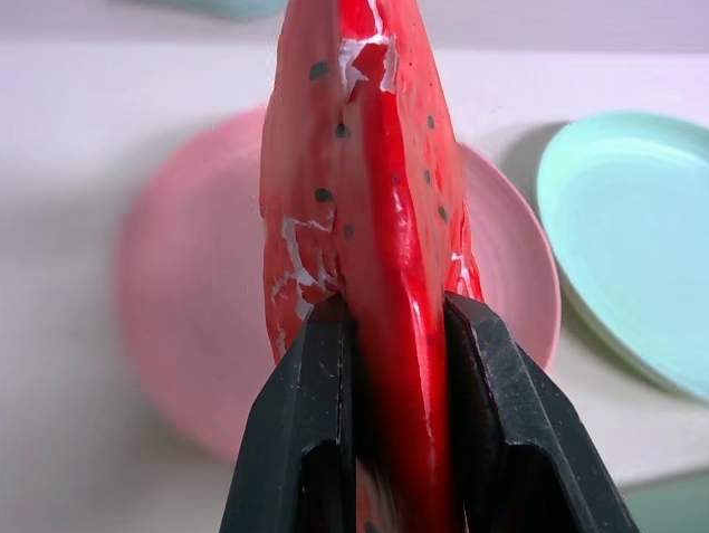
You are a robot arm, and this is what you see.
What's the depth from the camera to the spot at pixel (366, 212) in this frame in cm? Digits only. 7.0
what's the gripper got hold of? it's gripping a shiny, crinkly red thing with small dark spots on it.
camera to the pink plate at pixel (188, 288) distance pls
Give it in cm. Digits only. 19.9
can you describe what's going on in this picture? a black gripper is holding up a shiny red item with dark spots, right in front of the camera. behind it there's a pink plate on a white surface, with a mint green plate off to the right. part of something else in a similar green shows at the top edge.
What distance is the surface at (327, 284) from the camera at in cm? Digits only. 8.9
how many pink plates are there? there's one pink plate.
